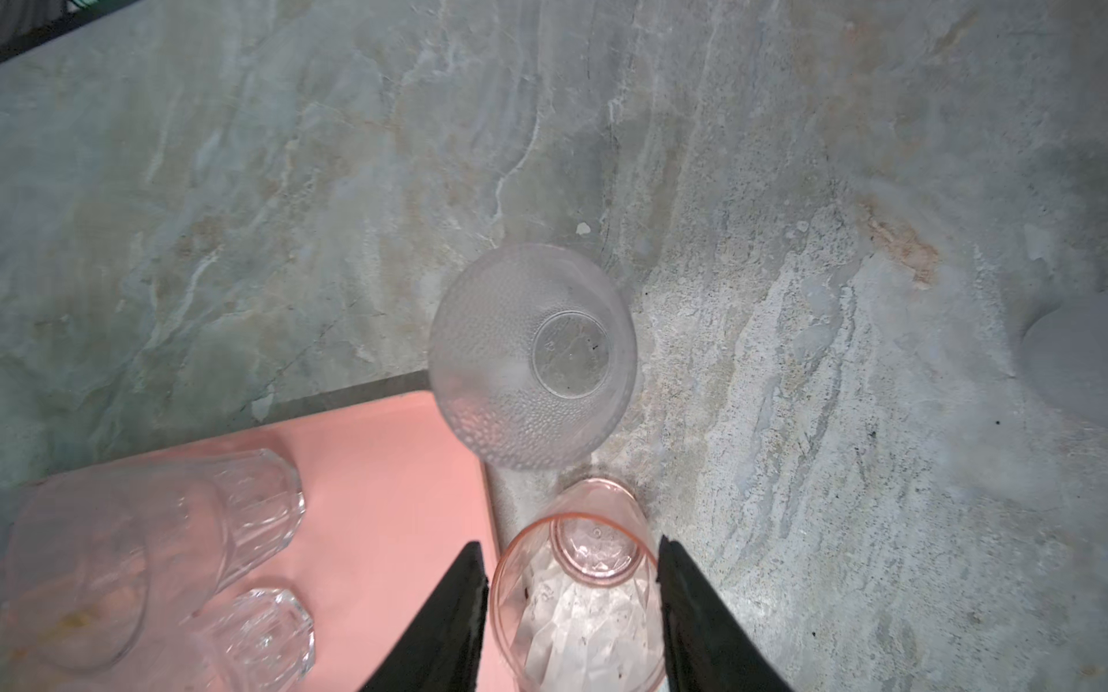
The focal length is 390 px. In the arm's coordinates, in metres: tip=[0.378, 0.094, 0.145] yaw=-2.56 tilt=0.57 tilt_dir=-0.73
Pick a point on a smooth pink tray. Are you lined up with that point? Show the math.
Smooth pink tray: at (394, 481)
Where the gripper would land: (602, 452)
Error right in the picture ≈ -0.134 m
Error up in the picture ≈ -0.022 m
Picture right, in the arm's axes = (cos(yaw), sin(yaw)) = (cos(-2.56), sin(-2.56)) = (-0.836, -0.549)
Picture up, in the arm's axes = (-sin(yaw), cos(yaw)) = (0.549, -0.836)
Move = error right × picture right + error up × picture up = -0.134 × (-0.836, -0.549) + (-0.022) × (0.549, -0.836) = (0.100, 0.092) m
Goal = tip + move = (0.378, 0.094) + (0.100, 0.092) = (0.478, 0.186) m
Length of the move = √(0.100² + 0.092²) = 0.136 m
Lined up (within 0.02 m)? 0.136 ≥ 0.02, so no
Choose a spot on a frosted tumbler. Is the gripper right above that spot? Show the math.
Frosted tumbler: at (133, 539)
Where the gripper would land: (602, 452)
Error right in the picture ≈ -0.207 m
Error up in the picture ≈ -0.029 m
Picture right, in the arm's axes = (cos(yaw), sin(yaw)) = (cos(-2.56), sin(-2.56)) = (-0.836, -0.549)
Picture up, in the arm's axes = (-sin(yaw), cos(yaw)) = (0.549, -0.836)
Move = error right × picture right + error up × picture up = -0.207 × (-0.836, -0.549) + (-0.029) × (0.549, -0.836) = (0.157, 0.138) m
Goal = tip + move = (0.378, 0.094) + (0.157, 0.138) = (0.535, 0.232) m
Length of the move = √(0.157² + 0.138²) = 0.209 m
Lined up (within 0.02 m)? 0.209 ≥ 0.02, so no
